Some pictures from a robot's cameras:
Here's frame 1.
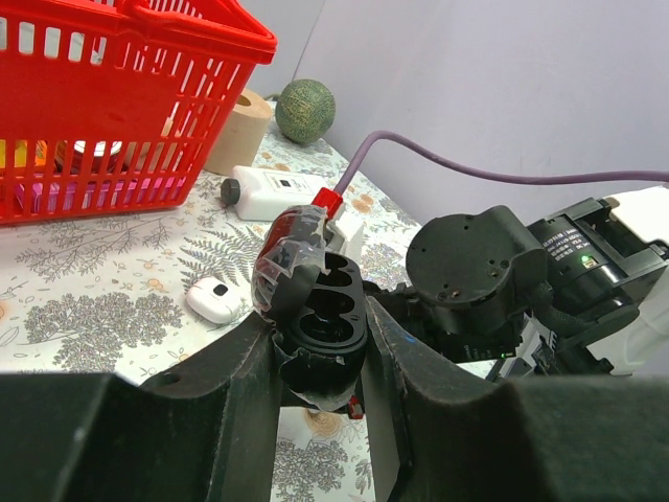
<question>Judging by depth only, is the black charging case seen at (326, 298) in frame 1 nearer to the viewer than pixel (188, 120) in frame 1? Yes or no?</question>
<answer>Yes.</answer>
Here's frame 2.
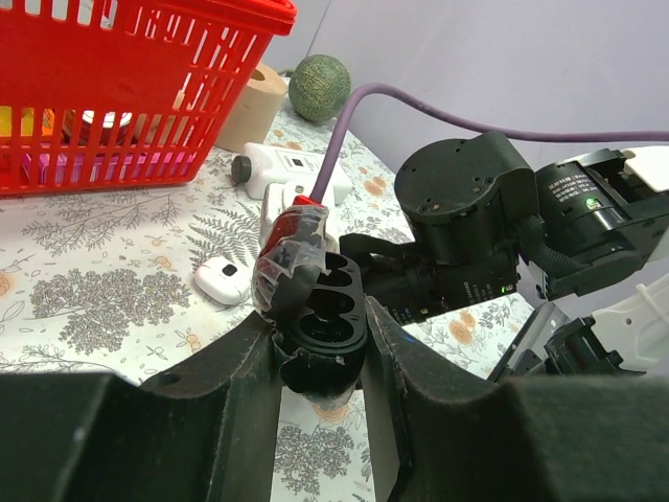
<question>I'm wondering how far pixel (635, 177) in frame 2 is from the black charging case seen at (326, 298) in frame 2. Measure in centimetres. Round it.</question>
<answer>The distance is about 24 cm.</answer>
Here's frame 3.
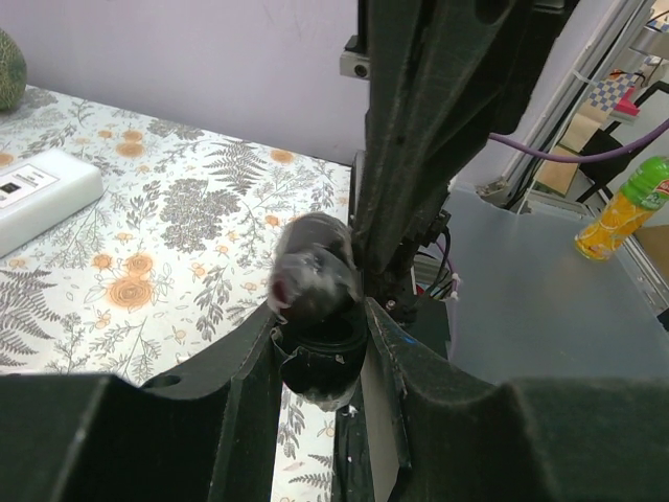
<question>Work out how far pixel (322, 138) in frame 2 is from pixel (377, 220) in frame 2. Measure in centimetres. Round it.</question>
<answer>Estimated: 22 cm.</answer>
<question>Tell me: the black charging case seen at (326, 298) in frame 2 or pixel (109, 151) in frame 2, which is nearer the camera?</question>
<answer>I'd say the black charging case seen at (326, 298) in frame 2.</answer>
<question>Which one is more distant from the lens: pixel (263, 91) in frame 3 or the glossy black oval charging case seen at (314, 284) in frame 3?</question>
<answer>I think pixel (263, 91) in frame 3.</answer>
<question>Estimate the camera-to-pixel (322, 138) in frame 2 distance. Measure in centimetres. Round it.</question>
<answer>It's 79 cm away.</answer>
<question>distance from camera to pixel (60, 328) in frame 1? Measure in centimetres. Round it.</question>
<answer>About 35 cm from the camera.</answer>
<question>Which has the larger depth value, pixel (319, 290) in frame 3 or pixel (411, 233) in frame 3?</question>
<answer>Looks like pixel (411, 233) in frame 3.</answer>
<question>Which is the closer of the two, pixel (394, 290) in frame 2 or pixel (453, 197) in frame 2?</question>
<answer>Pixel (453, 197) in frame 2, I think.</answer>
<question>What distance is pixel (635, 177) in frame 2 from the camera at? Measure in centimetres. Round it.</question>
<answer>I'd estimate 26 cm.</answer>
